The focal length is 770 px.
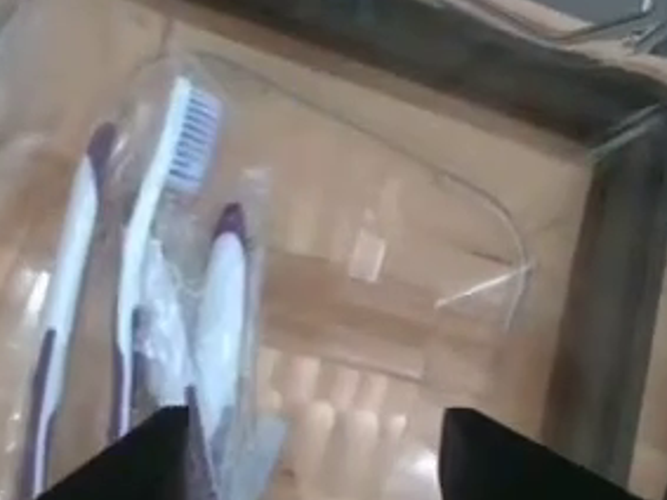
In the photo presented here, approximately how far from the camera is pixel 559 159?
270 millimetres

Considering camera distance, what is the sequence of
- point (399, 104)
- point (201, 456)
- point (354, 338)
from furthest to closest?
point (399, 104) > point (354, 338) > point (201, 456)

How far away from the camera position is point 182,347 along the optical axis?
20.3 centimetres

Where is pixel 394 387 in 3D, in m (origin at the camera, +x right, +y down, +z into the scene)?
(0.018, 0.042, 0.236)

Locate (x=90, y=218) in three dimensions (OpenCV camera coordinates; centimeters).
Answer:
(-6.8, -0.9, 21.0)

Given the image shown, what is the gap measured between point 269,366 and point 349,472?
4.0 centimetres

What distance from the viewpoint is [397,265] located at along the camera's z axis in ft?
0.81

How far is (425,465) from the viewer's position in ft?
0.77

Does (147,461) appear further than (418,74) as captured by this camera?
No

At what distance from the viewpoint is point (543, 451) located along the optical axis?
0.09 m

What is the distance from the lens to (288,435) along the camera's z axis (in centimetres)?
22.2

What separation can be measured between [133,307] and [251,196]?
2.02 inches

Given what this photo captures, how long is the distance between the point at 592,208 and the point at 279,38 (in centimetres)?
11.7

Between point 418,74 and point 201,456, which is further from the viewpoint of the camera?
point 418,74

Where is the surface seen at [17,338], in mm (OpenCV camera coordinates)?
(-89, 25, 207)

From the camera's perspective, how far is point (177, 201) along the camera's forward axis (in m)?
0.22

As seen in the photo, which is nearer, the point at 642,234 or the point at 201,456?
the point at 201,456

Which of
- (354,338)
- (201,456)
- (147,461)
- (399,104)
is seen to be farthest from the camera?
(399,104)

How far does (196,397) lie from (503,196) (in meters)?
0.12

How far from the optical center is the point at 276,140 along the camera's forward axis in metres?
0.24

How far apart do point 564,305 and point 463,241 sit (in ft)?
0.13

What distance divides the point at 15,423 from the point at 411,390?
0.12 meters

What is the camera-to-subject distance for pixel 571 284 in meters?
0.26
